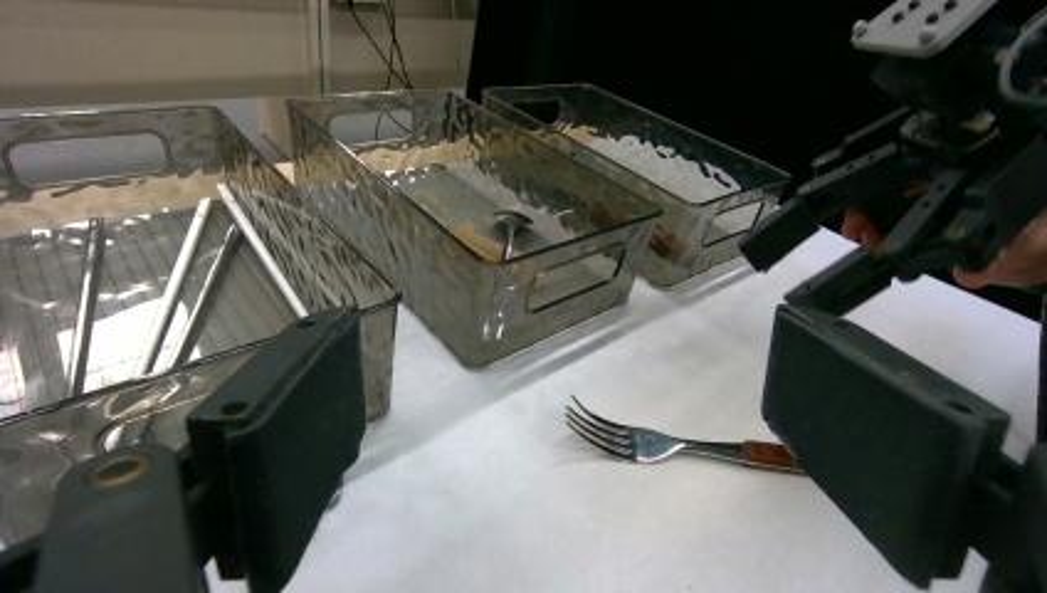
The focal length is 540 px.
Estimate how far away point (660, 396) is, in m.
0.33
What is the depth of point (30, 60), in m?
1.10
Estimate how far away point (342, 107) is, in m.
0.45
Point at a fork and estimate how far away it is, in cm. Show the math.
Position in the image: (655, 443)
Edge pixels: (565, 420), (797, 473)
Apparent size = √((797 − 565)² + (473 − 420)²) = 238 px
True size ≈ 13.0 cm
Distance = focal length × true size ÷ apparent size = 540 × 13.0 ÷ 238 = 29.5 cm
